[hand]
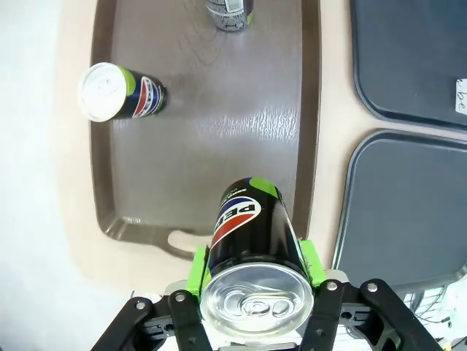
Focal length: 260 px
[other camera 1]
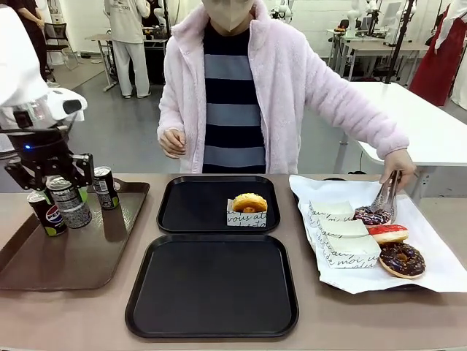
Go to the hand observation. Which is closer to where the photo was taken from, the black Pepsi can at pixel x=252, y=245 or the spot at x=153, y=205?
the black Pepsi can at pixel x=252, y=245
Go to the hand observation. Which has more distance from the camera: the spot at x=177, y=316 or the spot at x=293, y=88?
the spot at x=293, y=88
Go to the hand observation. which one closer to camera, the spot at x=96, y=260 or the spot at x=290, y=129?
the spot at x=290, y=129
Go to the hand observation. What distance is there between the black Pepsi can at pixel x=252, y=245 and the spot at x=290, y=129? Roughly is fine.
231 mm
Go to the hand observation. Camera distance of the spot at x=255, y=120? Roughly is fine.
314 mm
